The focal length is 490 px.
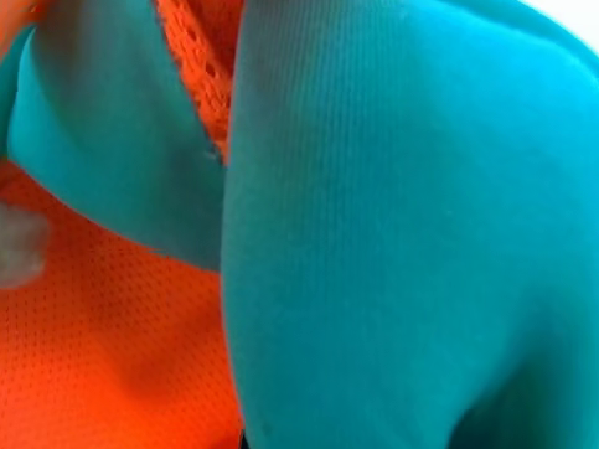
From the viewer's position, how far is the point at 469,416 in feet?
0.200

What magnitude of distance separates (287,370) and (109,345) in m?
0.073

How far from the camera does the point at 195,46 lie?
0.074 meters

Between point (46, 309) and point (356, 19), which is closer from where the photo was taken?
point (356, 19)

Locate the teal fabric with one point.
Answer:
(425,279)

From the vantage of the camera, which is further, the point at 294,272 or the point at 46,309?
the point at 46,309

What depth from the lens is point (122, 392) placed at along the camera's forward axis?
117 mm

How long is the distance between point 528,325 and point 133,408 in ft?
0.311

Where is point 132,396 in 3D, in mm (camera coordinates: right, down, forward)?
(-40, 41, 117)

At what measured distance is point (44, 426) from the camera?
4.66 inches

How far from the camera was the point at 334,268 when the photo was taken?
5.6 cm

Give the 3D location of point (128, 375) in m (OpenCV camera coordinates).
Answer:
(-0.040, 0.036, 0.116)

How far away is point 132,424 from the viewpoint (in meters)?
0.118

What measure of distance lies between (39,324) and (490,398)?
10.0cm

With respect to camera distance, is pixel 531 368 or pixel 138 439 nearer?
pixel 531 368

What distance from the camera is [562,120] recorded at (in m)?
0.061

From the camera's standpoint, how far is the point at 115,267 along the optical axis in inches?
4.31
